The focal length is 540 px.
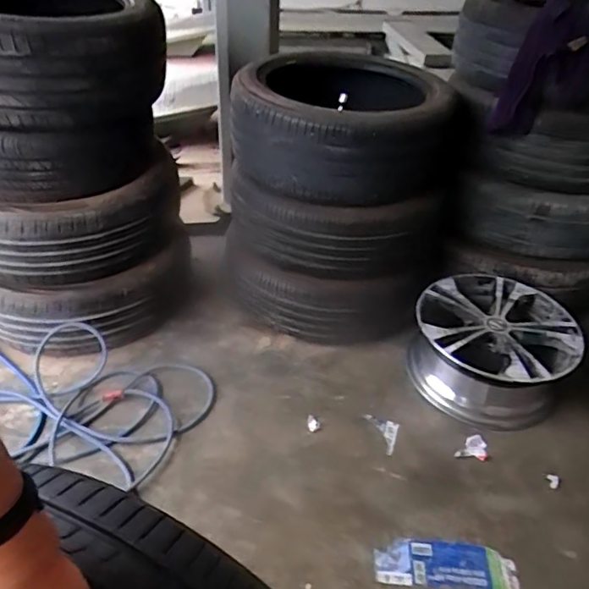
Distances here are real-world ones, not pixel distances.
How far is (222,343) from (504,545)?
2.765ft

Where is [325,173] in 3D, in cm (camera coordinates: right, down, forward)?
(7.6, -29.7, 131.7)

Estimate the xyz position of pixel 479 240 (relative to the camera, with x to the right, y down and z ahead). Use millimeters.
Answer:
(533, -155, 1549)

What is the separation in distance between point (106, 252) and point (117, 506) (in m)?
0.940

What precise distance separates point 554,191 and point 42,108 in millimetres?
1302

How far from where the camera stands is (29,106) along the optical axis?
1134mm

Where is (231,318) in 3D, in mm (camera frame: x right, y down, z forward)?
(-193, 74, 1651)

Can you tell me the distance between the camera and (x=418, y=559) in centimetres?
111.2

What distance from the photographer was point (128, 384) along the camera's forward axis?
1.390 m

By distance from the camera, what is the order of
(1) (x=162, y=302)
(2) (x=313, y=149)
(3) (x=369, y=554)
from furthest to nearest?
1. (1) (x=162, y=302)
2. (2) (x=313, y=149)
3. (3) (x=369, y=554)

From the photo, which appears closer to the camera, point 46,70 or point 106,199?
point 46,70

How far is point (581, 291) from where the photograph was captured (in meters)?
1.587

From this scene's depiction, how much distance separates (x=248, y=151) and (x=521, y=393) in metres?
0.922

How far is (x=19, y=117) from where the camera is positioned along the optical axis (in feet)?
3.774

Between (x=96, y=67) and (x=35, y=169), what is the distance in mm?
273

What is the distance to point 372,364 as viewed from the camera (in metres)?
1.476

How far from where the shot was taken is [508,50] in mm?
1357

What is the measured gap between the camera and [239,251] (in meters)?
1.570

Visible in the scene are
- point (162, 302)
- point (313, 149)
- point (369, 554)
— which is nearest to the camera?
point (369, 554)

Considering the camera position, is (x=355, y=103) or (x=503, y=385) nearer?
(x=503, y=385)

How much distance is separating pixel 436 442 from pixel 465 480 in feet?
0.372

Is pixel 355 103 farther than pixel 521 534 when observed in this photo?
Yes

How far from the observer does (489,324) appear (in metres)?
1.401
